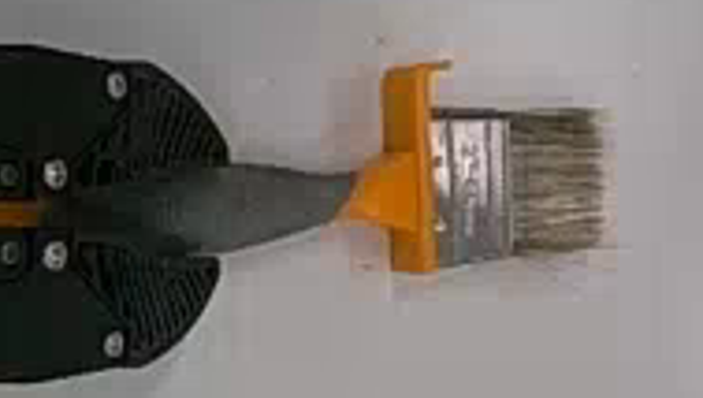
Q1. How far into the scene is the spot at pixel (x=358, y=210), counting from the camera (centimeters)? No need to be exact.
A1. It's roughly 24 cm from the lens.

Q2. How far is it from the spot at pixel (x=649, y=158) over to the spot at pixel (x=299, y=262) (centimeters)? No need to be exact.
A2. That's roughly 18 cm.

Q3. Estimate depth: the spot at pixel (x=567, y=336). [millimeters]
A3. I'd estimate 306 mm.

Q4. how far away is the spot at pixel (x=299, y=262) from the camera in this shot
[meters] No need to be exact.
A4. 0.24 m from the camera.

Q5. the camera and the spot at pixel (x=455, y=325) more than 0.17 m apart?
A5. Yes

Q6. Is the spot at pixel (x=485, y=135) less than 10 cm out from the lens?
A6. No

